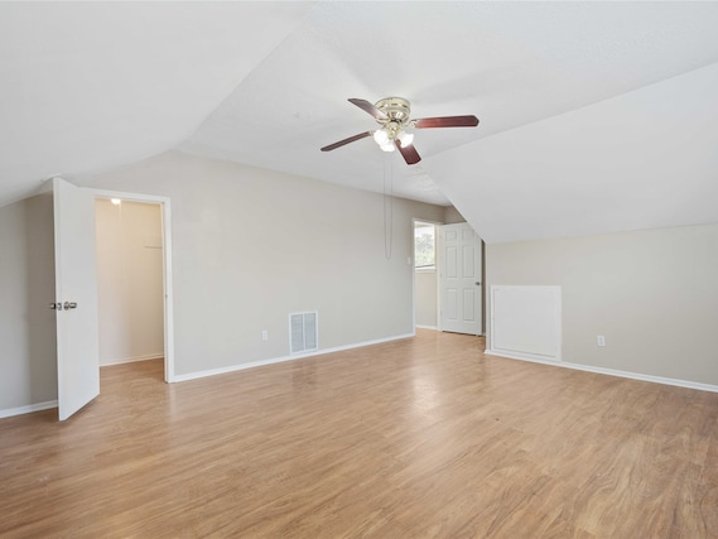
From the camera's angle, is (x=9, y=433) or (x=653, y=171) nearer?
(x=9, y=433)

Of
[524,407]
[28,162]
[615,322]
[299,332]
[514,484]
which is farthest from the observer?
[299,332]

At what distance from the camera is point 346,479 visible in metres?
1.92

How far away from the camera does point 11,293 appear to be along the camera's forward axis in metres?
2.97

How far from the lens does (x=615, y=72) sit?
7.34ft

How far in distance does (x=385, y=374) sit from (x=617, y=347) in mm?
2629

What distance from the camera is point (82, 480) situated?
77.5 inches

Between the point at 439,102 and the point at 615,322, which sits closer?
the point at 439,102

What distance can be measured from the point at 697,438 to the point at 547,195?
97.0 inches

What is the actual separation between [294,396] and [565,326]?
132 inches

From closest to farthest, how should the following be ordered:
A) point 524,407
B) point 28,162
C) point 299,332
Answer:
point 28,162 → point 524,407 → point 299,332

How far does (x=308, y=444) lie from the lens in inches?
91.4

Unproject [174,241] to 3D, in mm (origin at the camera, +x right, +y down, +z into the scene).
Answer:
(-2031, -306, 3781)

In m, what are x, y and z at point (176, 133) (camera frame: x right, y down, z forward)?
(-1.61, -1.20, 3.02)

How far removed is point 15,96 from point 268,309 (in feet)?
10.7

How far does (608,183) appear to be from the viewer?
131 inches

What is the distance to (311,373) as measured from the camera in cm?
402

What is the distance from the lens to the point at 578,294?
409cm

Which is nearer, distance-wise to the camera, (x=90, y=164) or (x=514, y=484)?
(x=514, y=484)

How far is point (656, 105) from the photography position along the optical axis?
8.25 feet

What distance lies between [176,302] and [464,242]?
479cm

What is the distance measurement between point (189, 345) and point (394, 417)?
2472 millimetres

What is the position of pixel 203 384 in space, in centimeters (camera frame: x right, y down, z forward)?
(-165, 122, 364)
